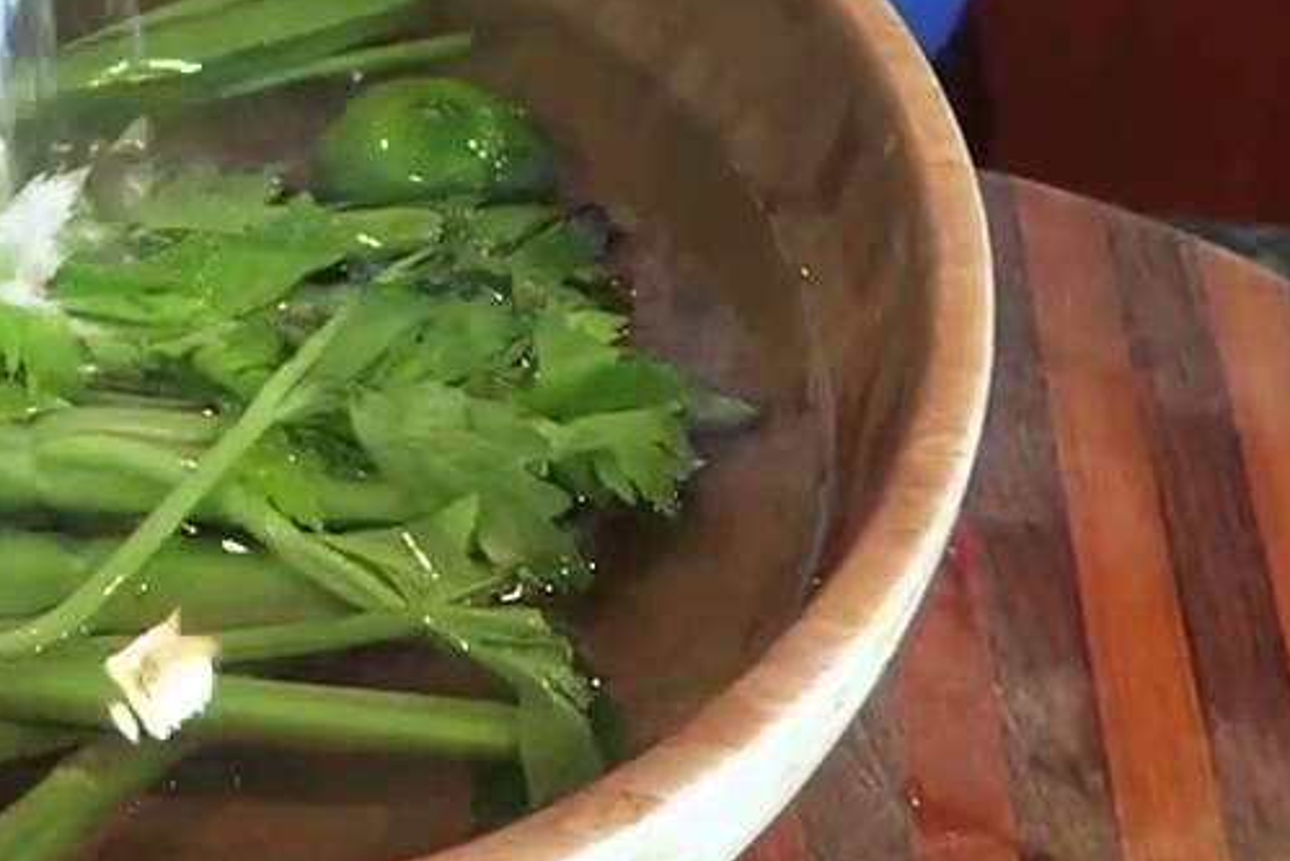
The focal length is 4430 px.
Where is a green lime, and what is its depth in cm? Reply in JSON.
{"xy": [430, 146], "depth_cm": 90.4}
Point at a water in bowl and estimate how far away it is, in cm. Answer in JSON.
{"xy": [223, 800], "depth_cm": 80.7}
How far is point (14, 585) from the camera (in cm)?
82.9
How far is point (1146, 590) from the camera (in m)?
0.914
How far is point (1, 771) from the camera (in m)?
0.814
